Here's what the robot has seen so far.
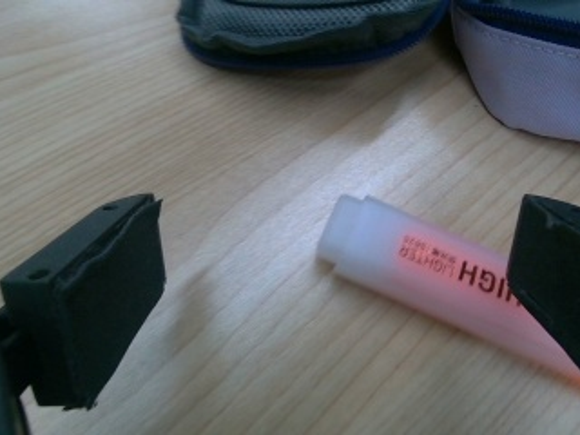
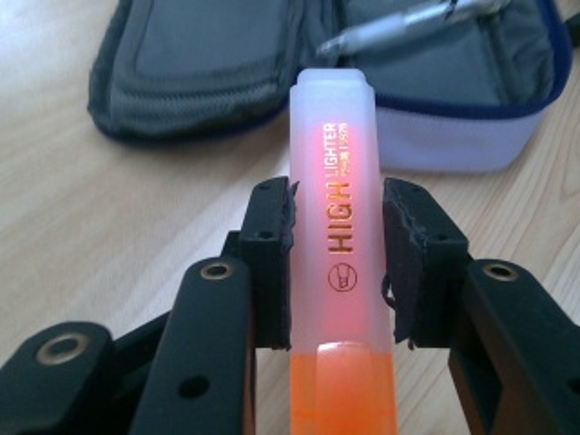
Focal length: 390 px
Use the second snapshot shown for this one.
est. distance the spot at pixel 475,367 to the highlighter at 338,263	37 mm
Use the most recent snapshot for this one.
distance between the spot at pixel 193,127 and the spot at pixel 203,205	34 mm
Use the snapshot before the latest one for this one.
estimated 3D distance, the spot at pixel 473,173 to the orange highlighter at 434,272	50 mm
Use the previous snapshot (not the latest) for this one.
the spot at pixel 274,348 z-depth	113 mm
